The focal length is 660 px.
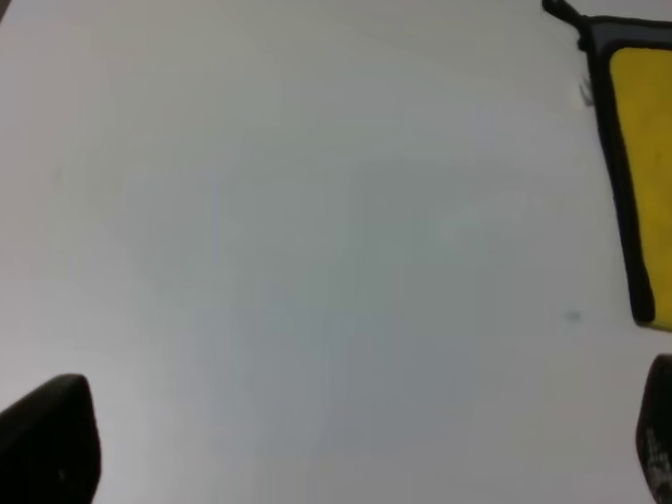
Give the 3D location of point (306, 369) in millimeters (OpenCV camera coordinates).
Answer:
(-17, 66, 371)

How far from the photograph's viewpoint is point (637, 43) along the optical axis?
1.775ft

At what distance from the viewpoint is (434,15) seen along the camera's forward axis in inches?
21.35

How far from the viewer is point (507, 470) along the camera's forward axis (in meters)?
0.351

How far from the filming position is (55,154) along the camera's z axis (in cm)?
43.6

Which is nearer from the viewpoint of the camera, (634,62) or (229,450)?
(229,450)

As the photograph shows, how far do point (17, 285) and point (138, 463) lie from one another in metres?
0.130

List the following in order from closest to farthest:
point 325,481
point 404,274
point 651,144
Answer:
point 325,481 < point 404,274 < point 651,144

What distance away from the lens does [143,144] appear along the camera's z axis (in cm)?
44.7

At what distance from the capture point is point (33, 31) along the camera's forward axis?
49.4 centimetres

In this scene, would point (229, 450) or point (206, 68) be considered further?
point (206, 68)

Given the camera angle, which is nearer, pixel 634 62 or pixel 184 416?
pixel 184 416

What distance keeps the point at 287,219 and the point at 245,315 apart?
73 mm

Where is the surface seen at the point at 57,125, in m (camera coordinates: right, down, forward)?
(-0.188, -0.086, 0.449)

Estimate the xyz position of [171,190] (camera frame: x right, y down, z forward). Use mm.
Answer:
(-107, -40, 429)

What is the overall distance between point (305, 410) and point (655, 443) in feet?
0.891

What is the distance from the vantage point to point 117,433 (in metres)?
0.344

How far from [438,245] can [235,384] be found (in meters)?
0.155

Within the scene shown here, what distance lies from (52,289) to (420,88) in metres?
0.293

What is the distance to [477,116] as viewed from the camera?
488mm

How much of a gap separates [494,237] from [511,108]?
0.120 metres

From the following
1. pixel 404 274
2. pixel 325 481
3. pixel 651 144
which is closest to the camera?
pixel 325 481

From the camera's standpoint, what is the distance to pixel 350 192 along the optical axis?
441mm
